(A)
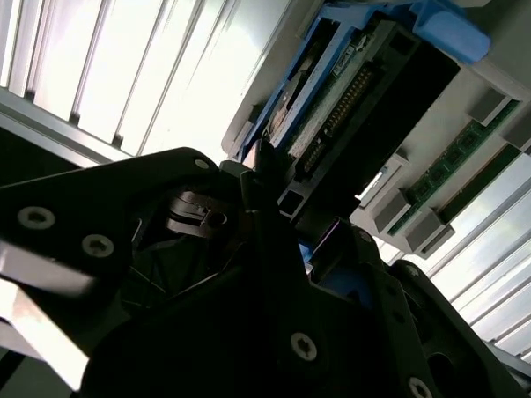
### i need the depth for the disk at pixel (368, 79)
Approximately 11.2 centimetres.

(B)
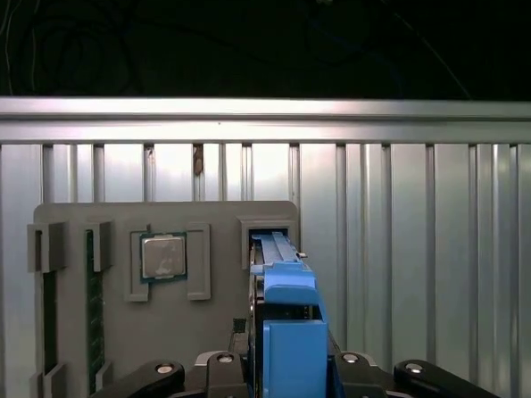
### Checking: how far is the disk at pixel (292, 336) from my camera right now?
Approximately 11.3 centimetres.

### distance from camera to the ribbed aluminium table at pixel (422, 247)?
Approximately 31.2 centimetres.

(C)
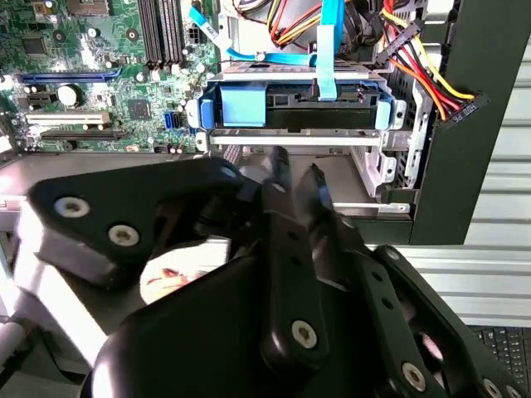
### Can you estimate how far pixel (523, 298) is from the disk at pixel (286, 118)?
Approximately 45.3 centimetres.

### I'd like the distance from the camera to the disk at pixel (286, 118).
Approximately 20.5 centimetres.

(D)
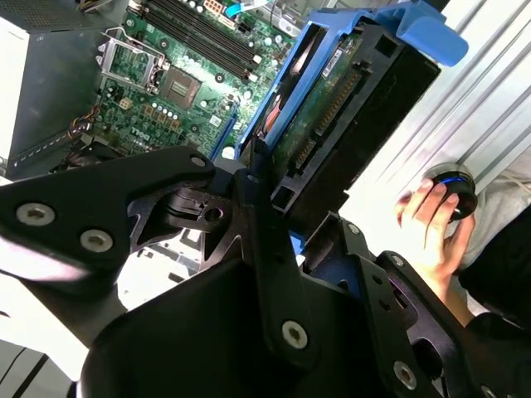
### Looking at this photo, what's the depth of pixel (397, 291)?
Approximately 11.4 centimetres.

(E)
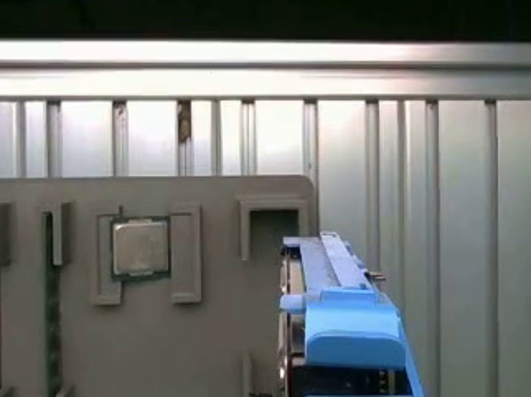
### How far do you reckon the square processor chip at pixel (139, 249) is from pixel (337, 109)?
Approximately 15.2 centimetres.

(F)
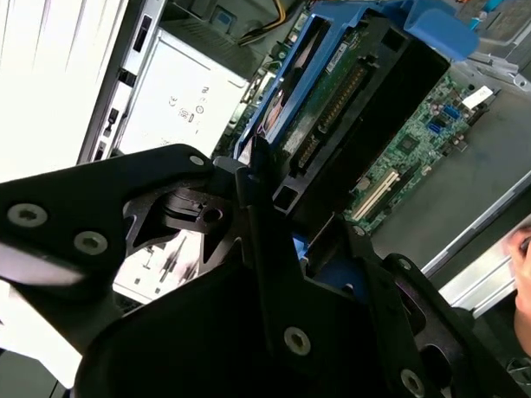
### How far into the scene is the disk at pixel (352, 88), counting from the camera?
Approximately 11.5 centimetres.

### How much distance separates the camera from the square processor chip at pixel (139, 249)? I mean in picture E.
Approximately 39.7 centimetres.

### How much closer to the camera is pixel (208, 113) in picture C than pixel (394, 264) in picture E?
22.7 centimetres.

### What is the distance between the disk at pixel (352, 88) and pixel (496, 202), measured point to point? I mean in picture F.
Approximately 25.2 centimetres.

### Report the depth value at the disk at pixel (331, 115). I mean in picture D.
Approximately 12.1 centimetres.

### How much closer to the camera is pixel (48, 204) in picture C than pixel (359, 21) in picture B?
110.7 centimetres.

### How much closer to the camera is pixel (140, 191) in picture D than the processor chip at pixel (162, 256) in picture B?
18.5 centimetres.

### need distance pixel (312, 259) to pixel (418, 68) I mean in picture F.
Approximately 7.4 centimetres.

